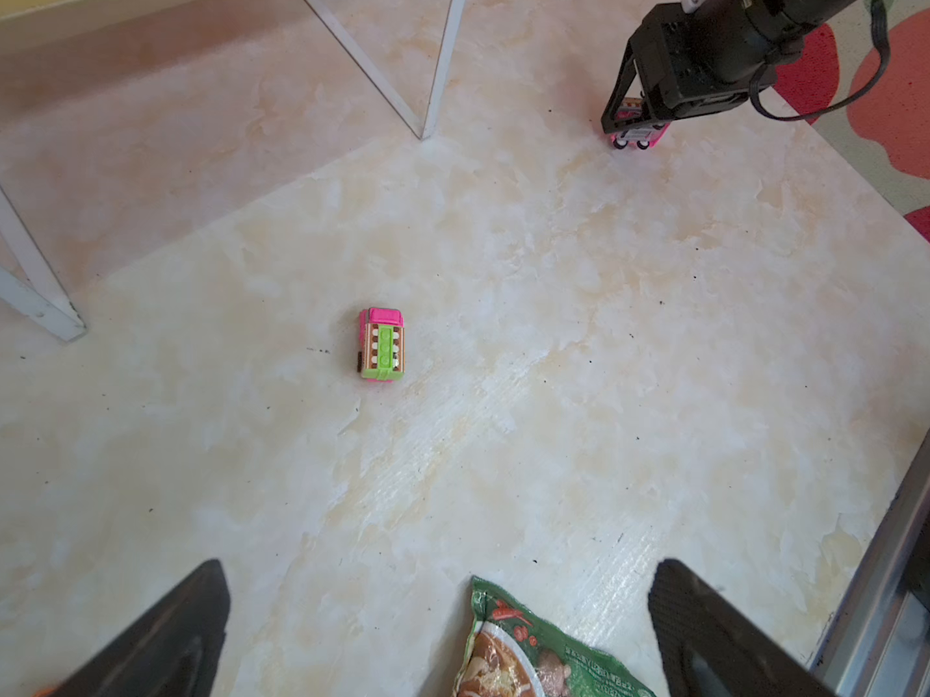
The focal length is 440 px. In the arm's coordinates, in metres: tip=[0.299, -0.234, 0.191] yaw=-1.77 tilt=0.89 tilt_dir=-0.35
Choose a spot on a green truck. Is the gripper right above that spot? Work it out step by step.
Green truck: at (381, 343)
Going straight down, the gripper lands at: (383, 552)
Offset right in the image ~ -0.009 m
Offset up in the image ~ 0.109 m
Image right, in the arm's axes = (cos(yaw), sin(yaw)) = (cos(-1.77), sin(-1.77)) = (-0.198, -0.980)
Image up, in the arm's axes = (-sin(yaw), cos(yaw)) = (0.980, -0.198)
Move = offset right * image right + offset up * image up = -0.009 * (-0.198, -0.980) + 0.109 * (0.980, -0.198) = (0.109, -0.013) m
New position = tip + move = (0.299, -0.234) + (0.109, -0.013) = (0.408, -0.247) m
Distance to move = sqrt(0.109**2 + (-0.013)**2) = 0.110 m
Lined up (within 0.02 m)? 0.110 >= 0.02, so no
